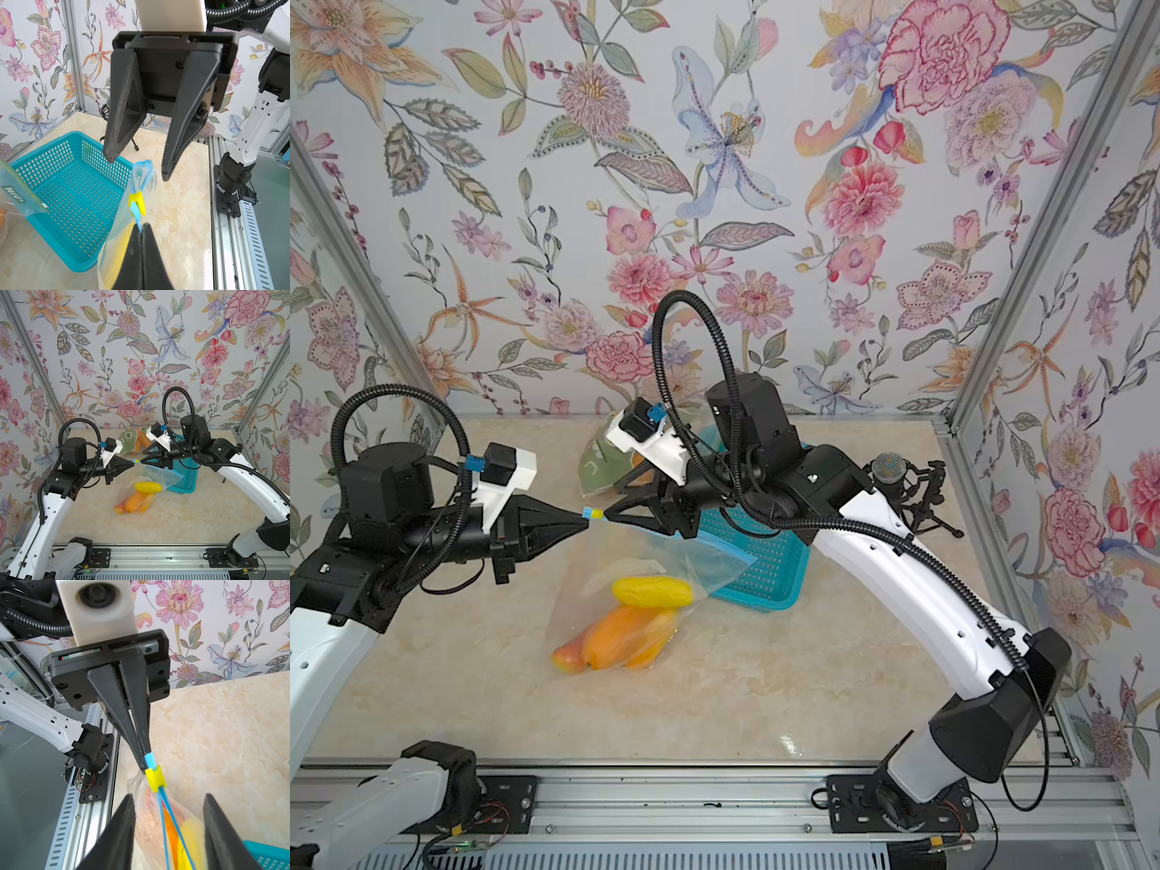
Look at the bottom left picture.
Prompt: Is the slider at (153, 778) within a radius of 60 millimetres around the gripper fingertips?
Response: Yes

